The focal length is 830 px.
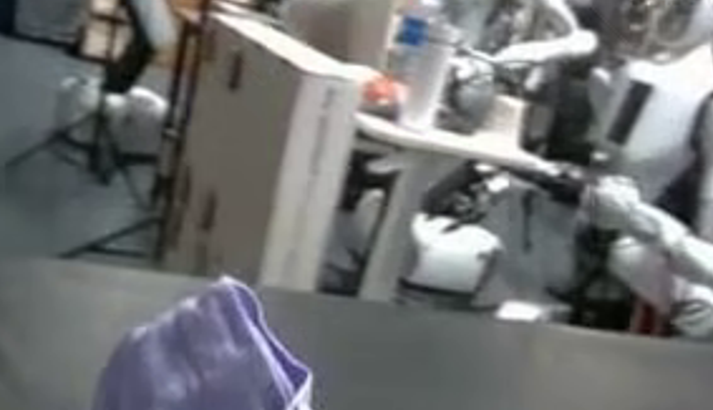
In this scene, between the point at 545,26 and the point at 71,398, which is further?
the point at 545,26

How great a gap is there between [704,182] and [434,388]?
5.505 ft

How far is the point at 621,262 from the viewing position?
2.237 metres

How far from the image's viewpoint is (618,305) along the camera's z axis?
2.464 metres

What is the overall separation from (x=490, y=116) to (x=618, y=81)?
775 mm

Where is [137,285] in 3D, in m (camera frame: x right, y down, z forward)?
(-0.163, 0.059, 0.598)

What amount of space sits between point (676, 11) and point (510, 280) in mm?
1676

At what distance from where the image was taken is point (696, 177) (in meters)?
2.147

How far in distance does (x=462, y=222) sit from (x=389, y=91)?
2.515ft

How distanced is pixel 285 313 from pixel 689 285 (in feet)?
5.865

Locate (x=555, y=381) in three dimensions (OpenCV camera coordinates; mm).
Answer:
(156, 141, 663)

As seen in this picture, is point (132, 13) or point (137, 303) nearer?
point (137, 303)

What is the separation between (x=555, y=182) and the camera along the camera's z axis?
186.2 cm

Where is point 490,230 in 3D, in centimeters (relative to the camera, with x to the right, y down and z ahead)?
(64.4, 13.5, 417.9)

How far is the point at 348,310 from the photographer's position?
2.211ft

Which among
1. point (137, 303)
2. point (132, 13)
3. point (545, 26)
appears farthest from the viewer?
point (132, 13)

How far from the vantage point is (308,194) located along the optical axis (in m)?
1.422

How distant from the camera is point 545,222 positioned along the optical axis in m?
4.649

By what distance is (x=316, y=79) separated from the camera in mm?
1365

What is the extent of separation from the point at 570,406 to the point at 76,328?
36.5 cm

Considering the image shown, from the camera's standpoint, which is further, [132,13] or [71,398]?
[132,13]

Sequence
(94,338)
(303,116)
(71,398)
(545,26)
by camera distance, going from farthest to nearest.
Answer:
(545,26)
(303,116)
(94,338)
(71,398)

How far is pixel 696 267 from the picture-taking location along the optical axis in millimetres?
1988
